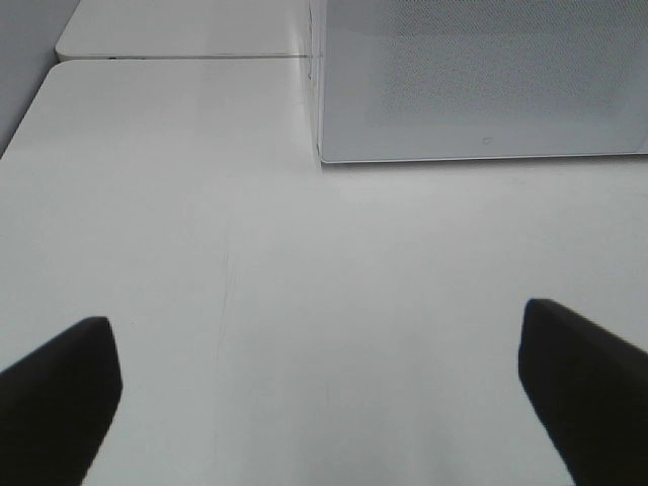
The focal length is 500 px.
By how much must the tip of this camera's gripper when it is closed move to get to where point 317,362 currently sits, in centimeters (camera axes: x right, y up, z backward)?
(-0.4, -8.2, -27.9)

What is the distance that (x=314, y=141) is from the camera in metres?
0.572

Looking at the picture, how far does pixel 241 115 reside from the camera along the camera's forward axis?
0.613m

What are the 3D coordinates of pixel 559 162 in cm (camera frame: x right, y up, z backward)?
(26.5, 6.5, -56.2)

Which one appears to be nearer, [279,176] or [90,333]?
[90,333]

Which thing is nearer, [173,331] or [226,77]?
[173,331]

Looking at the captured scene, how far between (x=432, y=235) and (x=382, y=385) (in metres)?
0.164

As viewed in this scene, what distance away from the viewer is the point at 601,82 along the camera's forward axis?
1.567ft

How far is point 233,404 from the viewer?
0.377 m

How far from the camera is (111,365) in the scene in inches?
4.64

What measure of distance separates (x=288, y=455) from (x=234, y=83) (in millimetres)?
470

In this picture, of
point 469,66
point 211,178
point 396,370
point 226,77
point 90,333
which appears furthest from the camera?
point 226,77

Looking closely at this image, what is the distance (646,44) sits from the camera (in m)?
0.449

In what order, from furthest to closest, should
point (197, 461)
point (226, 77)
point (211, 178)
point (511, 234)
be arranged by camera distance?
point (226, 77) → point (211, 178) → point (511, 234) → point (197, 461)

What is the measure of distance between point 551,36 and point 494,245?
19.2 cm

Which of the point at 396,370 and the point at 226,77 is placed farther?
the point at 226,77

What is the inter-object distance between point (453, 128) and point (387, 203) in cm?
10.0

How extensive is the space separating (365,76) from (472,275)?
8.12 inches

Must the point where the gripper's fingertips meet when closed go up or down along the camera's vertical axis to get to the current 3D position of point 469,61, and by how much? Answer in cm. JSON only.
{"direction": "up", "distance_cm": 17.5}

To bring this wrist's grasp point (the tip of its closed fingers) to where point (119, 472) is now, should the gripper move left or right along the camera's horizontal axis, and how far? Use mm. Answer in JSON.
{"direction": "left", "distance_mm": 138}

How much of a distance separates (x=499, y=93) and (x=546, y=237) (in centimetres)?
14.6

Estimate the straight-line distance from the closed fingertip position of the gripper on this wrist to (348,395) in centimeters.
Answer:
28.1

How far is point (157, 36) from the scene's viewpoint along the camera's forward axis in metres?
0.731

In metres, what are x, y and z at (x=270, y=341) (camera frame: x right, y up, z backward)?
(-0.042, -0.099, -0.412)

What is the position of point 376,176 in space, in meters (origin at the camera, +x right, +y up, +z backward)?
(0.059, 0.048, -0.543)

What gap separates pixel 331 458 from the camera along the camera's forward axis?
35.3 cm

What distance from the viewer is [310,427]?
0.367 meters
